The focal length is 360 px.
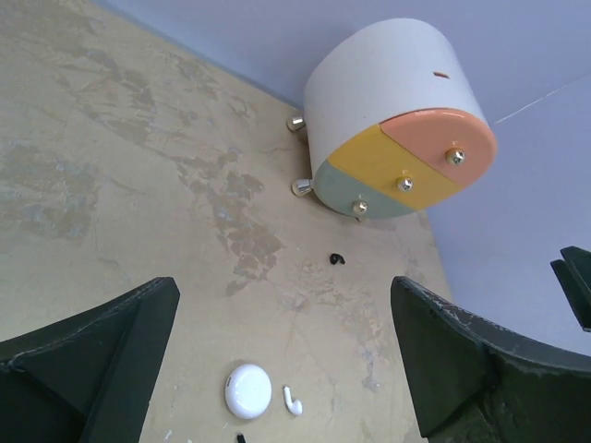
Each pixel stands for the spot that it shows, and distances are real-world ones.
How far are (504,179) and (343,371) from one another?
571 millimetres

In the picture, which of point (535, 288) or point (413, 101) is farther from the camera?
point (535, 288)

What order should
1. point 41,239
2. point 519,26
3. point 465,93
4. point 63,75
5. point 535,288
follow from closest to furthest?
point 41,239
point 63,75
point 465,93
point 519,26
point 535,288

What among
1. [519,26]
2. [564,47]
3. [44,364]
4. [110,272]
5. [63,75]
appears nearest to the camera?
[44,364]

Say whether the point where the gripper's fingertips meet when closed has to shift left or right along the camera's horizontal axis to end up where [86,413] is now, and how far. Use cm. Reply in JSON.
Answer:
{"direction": "left", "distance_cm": 4.3}

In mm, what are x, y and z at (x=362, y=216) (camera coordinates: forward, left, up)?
(582, -101, 13)

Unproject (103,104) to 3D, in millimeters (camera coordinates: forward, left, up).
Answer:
(373, 206, 126)

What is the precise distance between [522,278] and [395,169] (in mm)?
445

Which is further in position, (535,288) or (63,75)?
(535,288)

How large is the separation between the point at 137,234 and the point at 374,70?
0.33 m

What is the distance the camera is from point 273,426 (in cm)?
36.8

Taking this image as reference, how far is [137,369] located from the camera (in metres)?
0.11

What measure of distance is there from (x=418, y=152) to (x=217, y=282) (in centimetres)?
28.5

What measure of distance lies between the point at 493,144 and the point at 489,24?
0.24 meters

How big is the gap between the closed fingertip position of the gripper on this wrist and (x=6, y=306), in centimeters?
23.5

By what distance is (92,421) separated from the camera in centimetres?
8.8

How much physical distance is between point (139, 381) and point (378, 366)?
1.530 ft

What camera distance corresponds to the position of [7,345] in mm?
79

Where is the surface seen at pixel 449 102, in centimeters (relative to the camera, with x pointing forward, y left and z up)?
(39.6, -16.5, 13.5)

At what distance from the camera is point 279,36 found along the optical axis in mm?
519

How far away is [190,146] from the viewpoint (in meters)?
0.43

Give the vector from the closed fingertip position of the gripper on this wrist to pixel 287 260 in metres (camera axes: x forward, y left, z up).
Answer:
(0.326, 0.008, -0.023)

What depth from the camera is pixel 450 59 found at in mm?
453

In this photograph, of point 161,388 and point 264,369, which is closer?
point 161,388

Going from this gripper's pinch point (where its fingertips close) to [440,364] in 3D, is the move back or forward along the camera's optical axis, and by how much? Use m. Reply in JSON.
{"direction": "back", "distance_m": 0.052}

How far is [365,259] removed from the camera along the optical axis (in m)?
0.60

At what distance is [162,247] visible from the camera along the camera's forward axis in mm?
359
